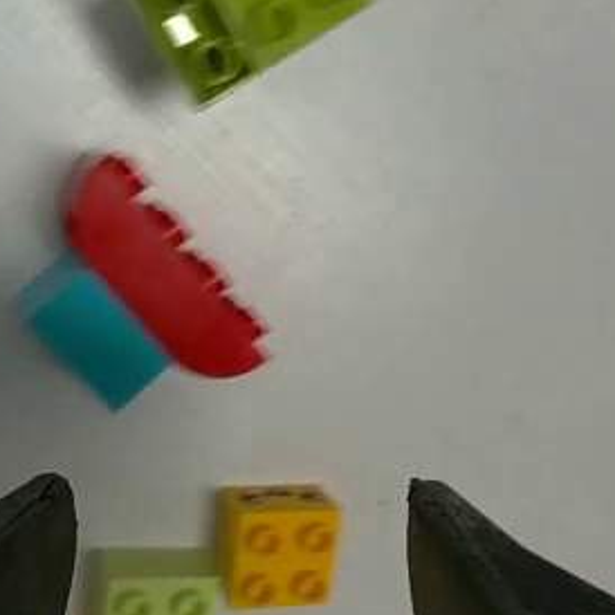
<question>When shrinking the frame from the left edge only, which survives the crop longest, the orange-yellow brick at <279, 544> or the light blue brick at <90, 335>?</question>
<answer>the orange-yellow brick</answer>
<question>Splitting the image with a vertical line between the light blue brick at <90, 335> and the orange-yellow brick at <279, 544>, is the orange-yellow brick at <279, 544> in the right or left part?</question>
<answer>right</answer>
